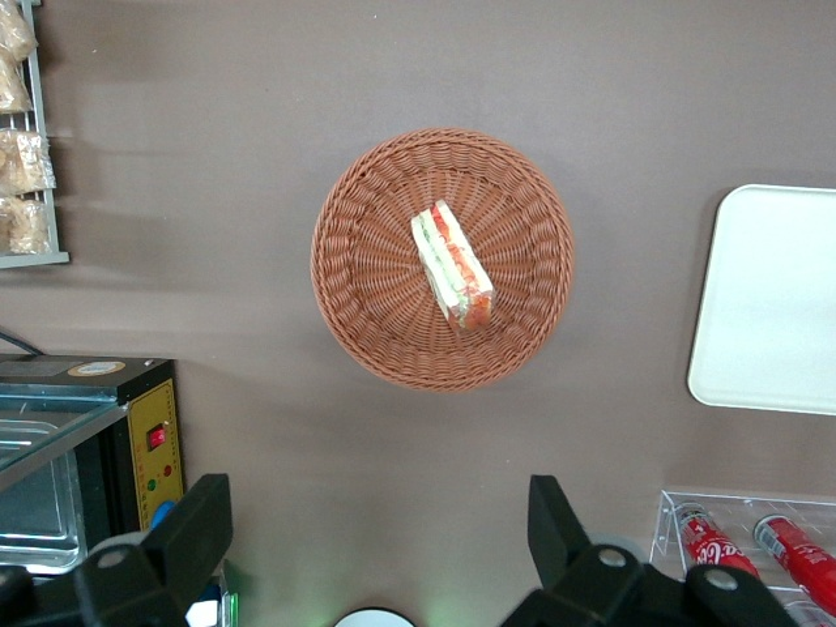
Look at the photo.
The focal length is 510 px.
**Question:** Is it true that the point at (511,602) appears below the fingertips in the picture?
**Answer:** yes

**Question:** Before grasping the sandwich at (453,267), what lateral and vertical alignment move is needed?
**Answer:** 4.7 cm to the right and 4.7 cm up

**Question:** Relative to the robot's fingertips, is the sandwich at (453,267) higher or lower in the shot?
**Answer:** higher

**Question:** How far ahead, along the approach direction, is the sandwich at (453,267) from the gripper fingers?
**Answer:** 35.8 cm

